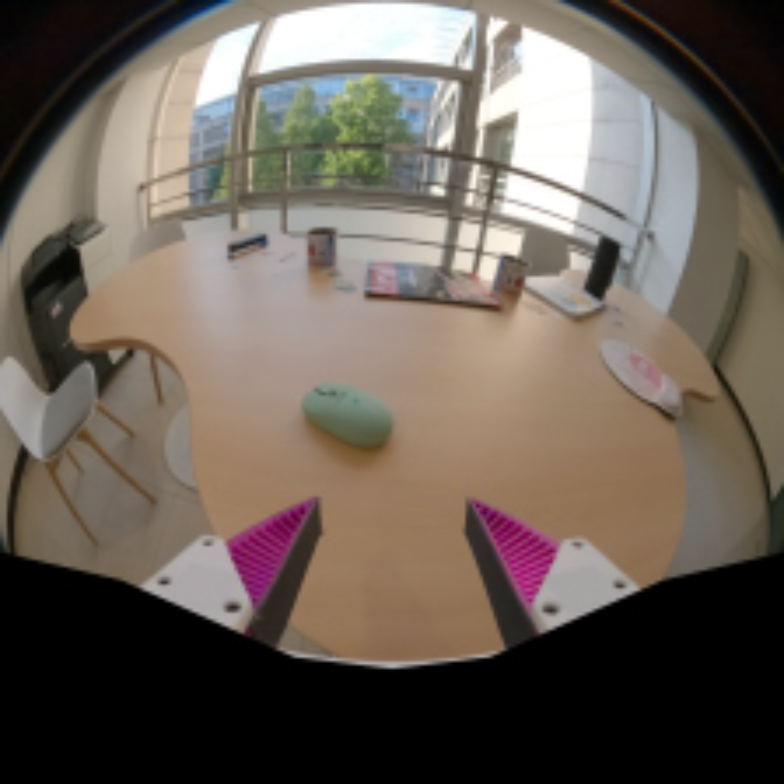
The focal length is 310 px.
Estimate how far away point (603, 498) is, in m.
0.270
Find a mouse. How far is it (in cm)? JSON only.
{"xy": [348, 414], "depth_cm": 30.0}
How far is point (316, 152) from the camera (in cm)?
142.8
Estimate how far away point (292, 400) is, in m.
0.341
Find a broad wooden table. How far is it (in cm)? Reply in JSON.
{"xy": [421, 439], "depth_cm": 31.8}
